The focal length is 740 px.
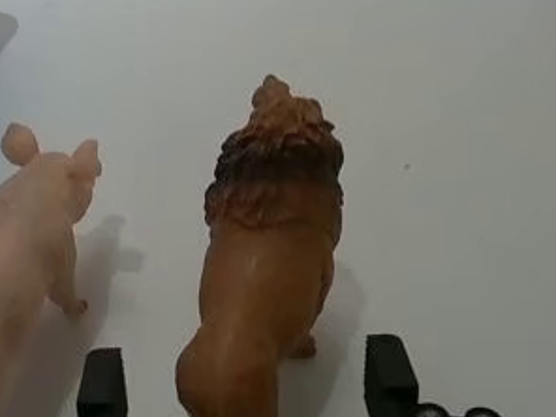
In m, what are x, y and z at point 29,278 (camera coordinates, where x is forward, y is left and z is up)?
(0.178, 0.061, -0.017)

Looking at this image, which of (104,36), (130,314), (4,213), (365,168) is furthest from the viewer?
(104,36)

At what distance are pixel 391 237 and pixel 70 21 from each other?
0.591 feet

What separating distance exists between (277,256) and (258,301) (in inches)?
0.43

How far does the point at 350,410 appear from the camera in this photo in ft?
0.663

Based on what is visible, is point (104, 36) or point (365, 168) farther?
point (104, 36)

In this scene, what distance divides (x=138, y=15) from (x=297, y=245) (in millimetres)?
198

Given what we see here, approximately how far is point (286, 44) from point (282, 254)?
0.167 m

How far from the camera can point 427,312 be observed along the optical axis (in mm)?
223

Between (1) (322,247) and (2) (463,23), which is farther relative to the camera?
(2) (463,23)

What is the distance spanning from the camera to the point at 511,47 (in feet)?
1.015

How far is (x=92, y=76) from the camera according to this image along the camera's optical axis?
0.298 meters

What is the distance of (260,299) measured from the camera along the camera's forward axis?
16.0 cm

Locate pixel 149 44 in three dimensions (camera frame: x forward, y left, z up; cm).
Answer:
(31.2, 5.5, 7.1)

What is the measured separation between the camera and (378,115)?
282 mm

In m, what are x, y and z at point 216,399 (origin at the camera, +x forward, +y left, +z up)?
(0.153, 0.013, -0.039)

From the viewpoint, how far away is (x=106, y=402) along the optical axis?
15.1 centimetres

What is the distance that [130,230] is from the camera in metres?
0.243

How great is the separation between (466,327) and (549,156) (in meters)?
0.082

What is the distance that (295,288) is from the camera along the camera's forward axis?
6.47 inches

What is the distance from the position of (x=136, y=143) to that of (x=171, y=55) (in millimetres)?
55

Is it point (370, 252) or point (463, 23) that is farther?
point (463, 23)

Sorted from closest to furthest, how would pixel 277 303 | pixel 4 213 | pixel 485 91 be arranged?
pixel 277 303 < pixel 4 213 < pixel 485 91
